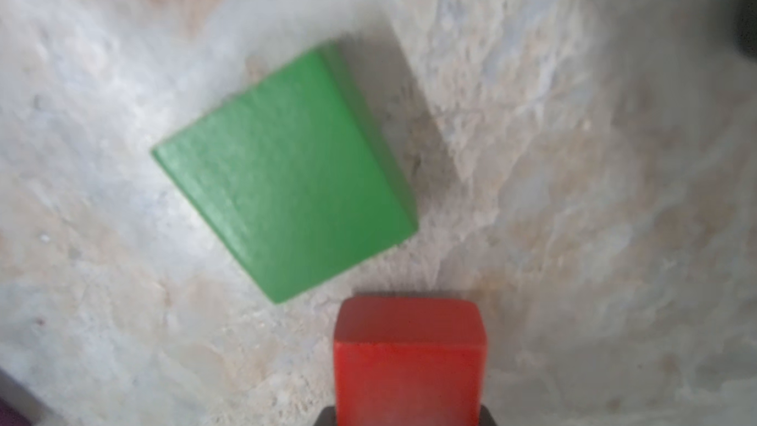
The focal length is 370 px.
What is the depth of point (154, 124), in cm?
7.0
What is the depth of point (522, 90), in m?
0.072
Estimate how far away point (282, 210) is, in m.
0.060
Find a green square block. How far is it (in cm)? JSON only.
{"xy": [282, 167], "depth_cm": 5.7}
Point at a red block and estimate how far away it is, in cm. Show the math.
Pixel: (407, 345)
Endpoints: (336, 408), (479, 408)
Apparent size = 479 − 336 = 143 px
Real size ≈ 3.0 cm
Distance from the camera = focal length × real size / apparent size = 370 × 3.0 / 143 = 7.8 cm
